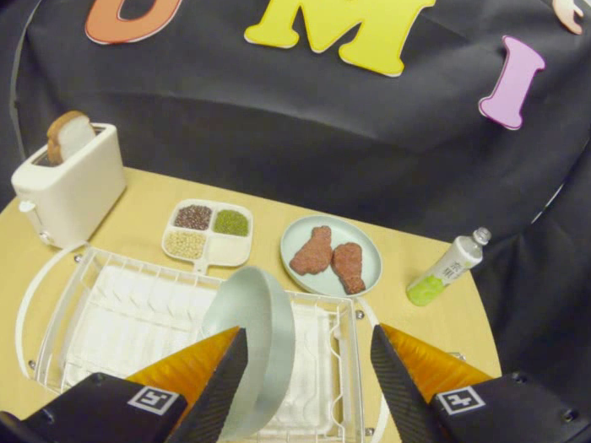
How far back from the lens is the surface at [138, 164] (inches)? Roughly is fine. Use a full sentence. The z-distance from the camera to the surface at [138, 164] is 24 in.
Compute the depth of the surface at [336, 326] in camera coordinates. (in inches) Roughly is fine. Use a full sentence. The surface at [336, 326] lies at roughly 15 in from the camera.
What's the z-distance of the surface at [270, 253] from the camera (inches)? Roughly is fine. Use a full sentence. The distance between the lens and the surface at [270, 253] is 20 in.
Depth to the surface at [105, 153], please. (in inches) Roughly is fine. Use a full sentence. Seen from the camera, the surface at [105, 153] lies at a depth of 14 in.
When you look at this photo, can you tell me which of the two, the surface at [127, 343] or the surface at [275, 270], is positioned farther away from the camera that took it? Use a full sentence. Between the surface at [127, 343] and the surface at [275, 270], the greater distance from the camera belongs to the surface at [275, 270].
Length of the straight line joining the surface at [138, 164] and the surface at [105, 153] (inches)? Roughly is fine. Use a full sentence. The surface at [138, 164] and the surface at [105, 153] are 10 in apart.
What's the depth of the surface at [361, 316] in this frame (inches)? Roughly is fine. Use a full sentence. The picture puts the surface at [361, 316] at a depth of 17 in.
